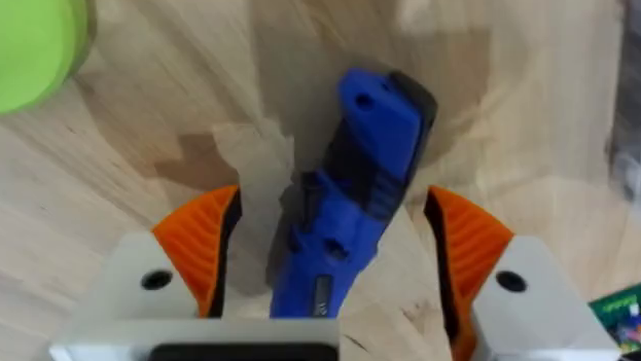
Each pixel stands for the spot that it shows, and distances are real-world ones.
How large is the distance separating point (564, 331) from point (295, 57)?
0.13m

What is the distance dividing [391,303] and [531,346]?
0.739 ft

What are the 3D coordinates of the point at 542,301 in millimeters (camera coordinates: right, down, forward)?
(73, 40, 124)

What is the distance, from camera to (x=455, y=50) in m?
0.16

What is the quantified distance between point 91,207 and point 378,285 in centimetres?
20.8

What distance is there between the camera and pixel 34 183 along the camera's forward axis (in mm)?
182

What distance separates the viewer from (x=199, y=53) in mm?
147

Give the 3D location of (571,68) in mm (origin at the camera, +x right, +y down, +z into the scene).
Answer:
(119, -53, 177)

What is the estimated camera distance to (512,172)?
0.23 meters

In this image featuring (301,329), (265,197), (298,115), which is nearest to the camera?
(301,329)

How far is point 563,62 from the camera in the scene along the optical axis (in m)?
0.17

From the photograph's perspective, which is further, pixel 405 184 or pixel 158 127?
pixel 405 184

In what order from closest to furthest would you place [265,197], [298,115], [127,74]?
[127,74], [298,115], [265,197]

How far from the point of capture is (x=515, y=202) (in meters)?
0.25

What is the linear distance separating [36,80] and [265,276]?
185 millimetres

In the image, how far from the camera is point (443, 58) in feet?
0.54

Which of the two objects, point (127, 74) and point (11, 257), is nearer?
point (127, 74)

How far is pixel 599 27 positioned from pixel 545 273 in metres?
0.11

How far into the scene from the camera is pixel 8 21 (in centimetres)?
11.1

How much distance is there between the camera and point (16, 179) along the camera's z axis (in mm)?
179

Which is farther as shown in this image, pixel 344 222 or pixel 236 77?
pixel 344 222

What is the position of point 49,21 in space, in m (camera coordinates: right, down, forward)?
(-0.082, -0.049, 0.114)

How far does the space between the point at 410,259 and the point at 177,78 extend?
20.5cm
